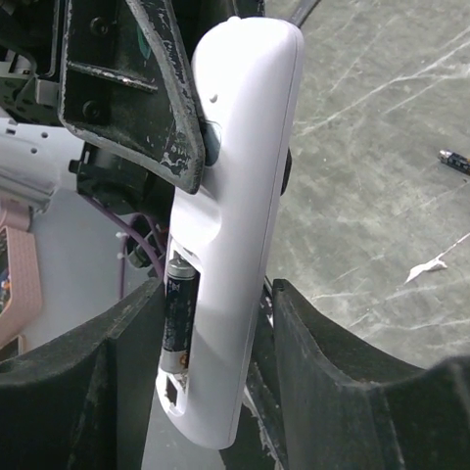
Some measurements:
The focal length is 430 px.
Input: What side-to-side motion aligns the claw with the battery located at (x=180, y=283)? Report lengths in meters.
Output: 0.011 left
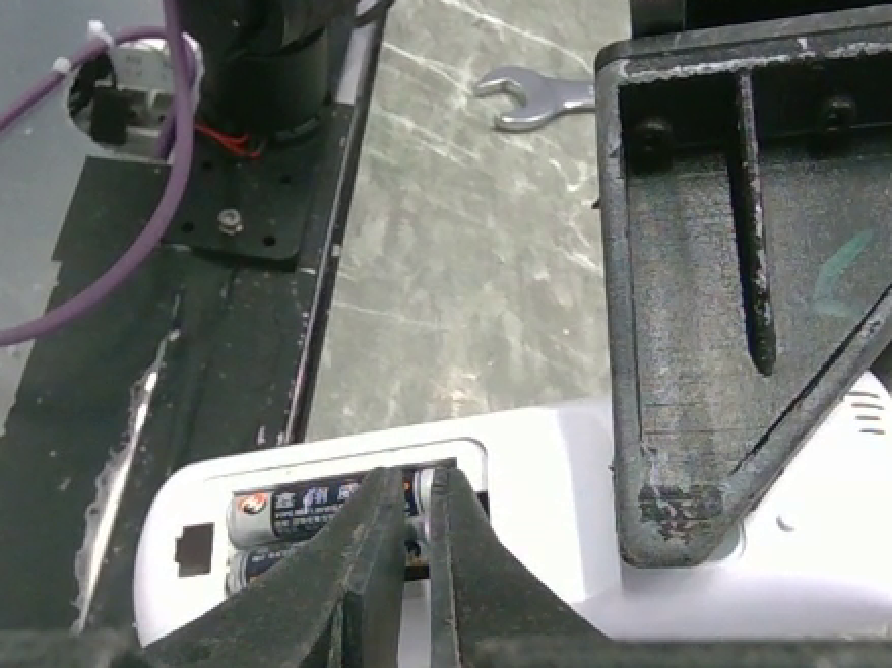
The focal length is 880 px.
Input: What side-to-side motion aligns the claw with the wrench? Report lengths in meters.
Output: 0.063 right
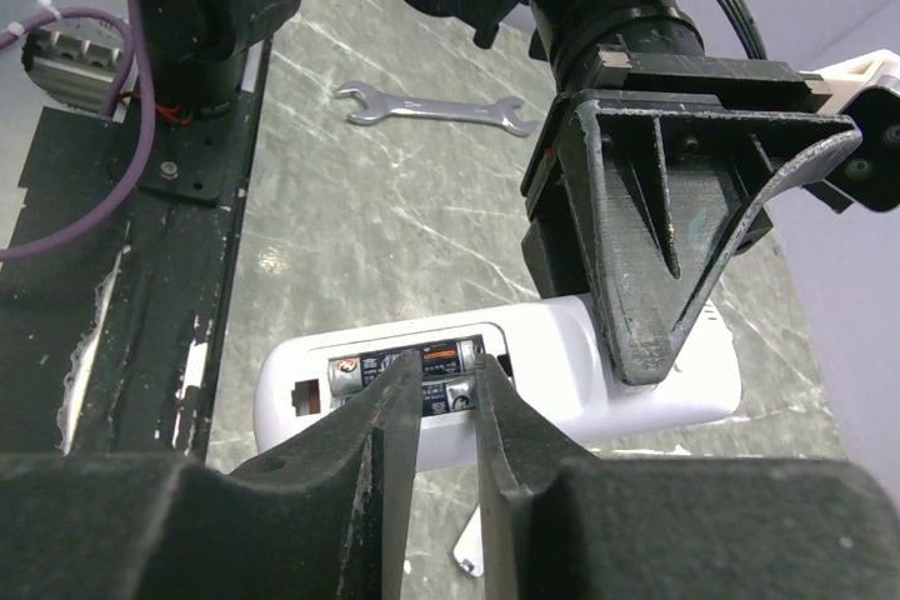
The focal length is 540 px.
Input: What side-to-side motion aligns the claw with the wrench? Report lengths in meters.
Output: 0.071 left
